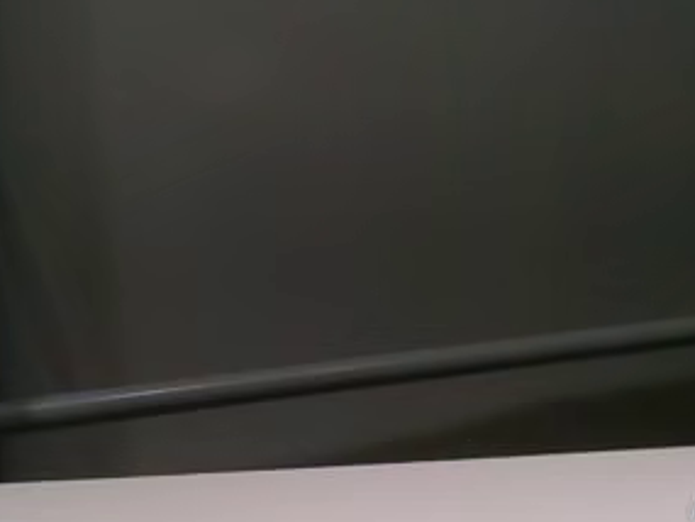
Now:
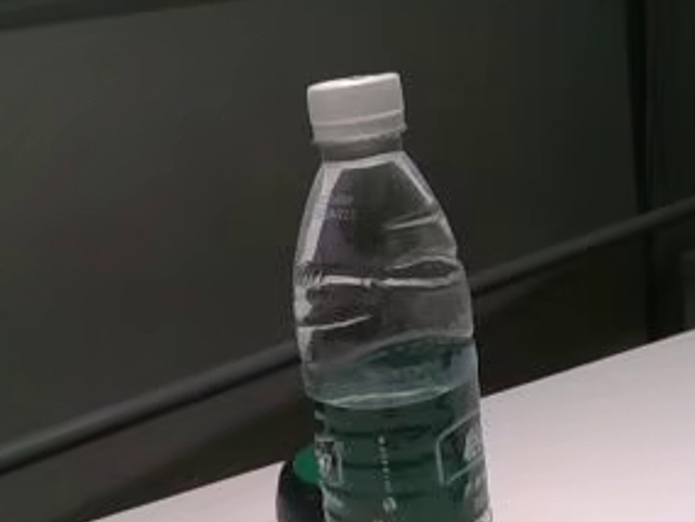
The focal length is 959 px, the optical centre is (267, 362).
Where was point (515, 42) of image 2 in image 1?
out of view
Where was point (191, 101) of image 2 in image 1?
[597, 37]
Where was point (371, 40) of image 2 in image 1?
out of view
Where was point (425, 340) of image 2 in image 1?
out of view
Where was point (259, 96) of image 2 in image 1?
[673, 45]
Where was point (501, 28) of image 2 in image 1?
out of view
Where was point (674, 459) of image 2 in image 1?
out of view
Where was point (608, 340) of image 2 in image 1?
out of view
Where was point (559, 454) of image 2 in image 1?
out of view
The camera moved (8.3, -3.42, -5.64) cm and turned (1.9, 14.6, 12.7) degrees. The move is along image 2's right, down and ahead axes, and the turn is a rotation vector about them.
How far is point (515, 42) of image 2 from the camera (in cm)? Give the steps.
In image 1: out of view, so can't triangulate
Depth ~ 123.3 cm
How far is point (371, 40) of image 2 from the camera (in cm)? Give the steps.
In image 1: out of view, so can't triangulate
Depth ~ 110.1 cm
